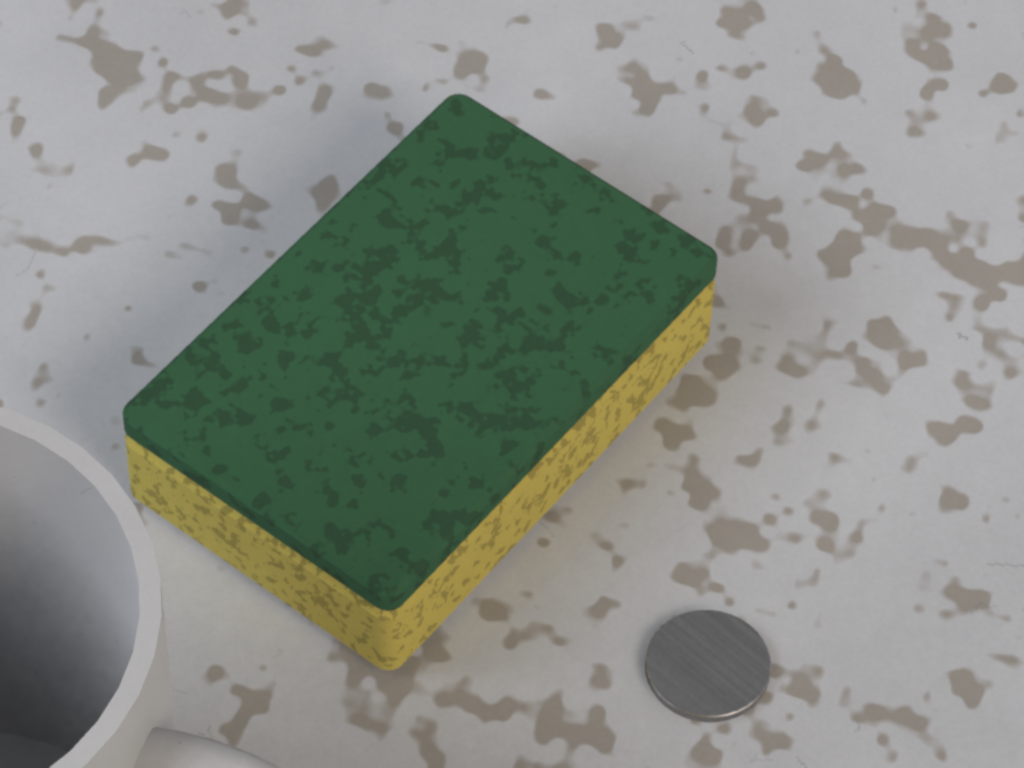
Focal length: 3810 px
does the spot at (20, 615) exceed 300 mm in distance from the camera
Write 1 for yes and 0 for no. 1
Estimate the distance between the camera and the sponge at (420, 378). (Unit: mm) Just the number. 632
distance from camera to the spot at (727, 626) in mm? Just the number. 633
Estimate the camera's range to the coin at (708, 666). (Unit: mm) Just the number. 628
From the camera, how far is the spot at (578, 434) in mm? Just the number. 637
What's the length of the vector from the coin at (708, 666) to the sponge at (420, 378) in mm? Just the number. 67
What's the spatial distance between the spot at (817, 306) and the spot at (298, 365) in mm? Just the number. 99
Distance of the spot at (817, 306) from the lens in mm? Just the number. 674
